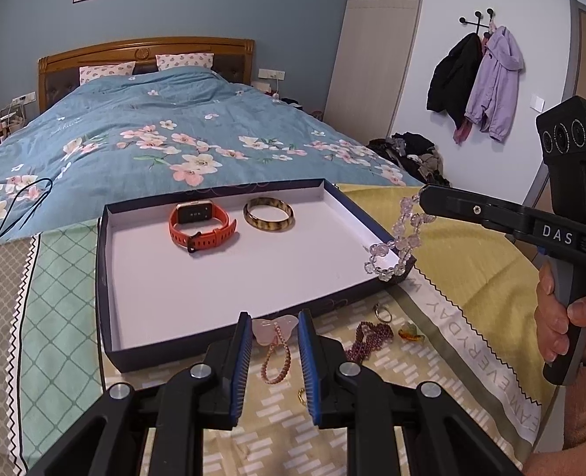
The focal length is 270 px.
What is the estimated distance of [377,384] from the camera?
6.9cm

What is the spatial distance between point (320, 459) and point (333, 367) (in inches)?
4.39

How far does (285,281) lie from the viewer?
0.254 meters

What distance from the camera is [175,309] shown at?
0.201m

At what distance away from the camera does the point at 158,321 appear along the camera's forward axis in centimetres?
18.9

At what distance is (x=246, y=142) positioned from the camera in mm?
857

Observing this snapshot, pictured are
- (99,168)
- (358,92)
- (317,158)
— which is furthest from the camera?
(358,92)

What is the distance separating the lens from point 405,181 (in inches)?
32.06

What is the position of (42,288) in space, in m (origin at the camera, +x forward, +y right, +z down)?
(0.172, -0.239, 0.045)

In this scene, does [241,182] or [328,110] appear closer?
[241,182]

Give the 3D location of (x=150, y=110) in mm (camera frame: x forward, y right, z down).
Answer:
(925, -580, -545)

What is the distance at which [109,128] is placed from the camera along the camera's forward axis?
636 mm

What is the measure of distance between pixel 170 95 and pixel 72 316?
155.6 cm

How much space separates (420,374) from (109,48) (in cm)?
237.4

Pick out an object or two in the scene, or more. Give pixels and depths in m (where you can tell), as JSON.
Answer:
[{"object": "butterfly charm", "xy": [272, 327], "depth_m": 0.129}, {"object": "ring", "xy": [381, 313]}, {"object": "dark tray", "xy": [112, 292]}, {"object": "clear bead bracelet", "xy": [397, 243]}]

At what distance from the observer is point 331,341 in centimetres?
9.5

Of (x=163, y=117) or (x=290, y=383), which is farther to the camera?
(x=163, y=117)

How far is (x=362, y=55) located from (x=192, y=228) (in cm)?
242.7
